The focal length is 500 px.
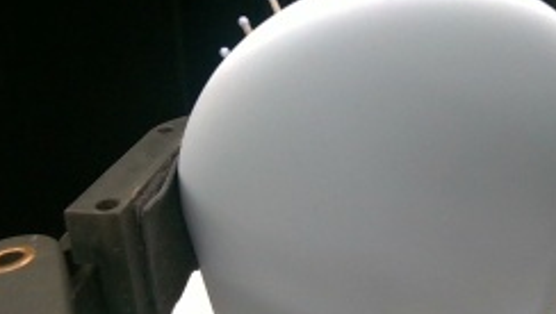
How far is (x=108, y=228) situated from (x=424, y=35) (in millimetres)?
51

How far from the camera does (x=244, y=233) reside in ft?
0.264

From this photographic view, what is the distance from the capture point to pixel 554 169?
0.072 metres

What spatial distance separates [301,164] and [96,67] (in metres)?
1.291

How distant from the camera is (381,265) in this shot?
7.8cm

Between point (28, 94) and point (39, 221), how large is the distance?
304 mm

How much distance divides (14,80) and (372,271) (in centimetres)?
122.2

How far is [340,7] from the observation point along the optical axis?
67 mm

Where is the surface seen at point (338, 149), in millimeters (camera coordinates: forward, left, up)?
(72, -9, 1)

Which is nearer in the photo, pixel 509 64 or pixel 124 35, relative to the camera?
pixel 509 64

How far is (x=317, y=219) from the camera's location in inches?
3.01

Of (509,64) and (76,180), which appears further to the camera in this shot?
(76,180)

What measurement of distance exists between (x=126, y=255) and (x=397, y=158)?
0.041 m

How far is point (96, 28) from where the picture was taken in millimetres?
1242

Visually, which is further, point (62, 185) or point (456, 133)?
point (62, 185)

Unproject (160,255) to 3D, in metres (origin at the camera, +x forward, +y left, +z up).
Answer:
(0.082, 0.018, -0.015)

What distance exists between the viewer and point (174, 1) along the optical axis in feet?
4.496

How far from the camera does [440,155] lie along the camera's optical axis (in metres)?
0.070

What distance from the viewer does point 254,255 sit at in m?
0.082

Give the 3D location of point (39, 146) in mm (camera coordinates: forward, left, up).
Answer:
(1221, 532, 26)
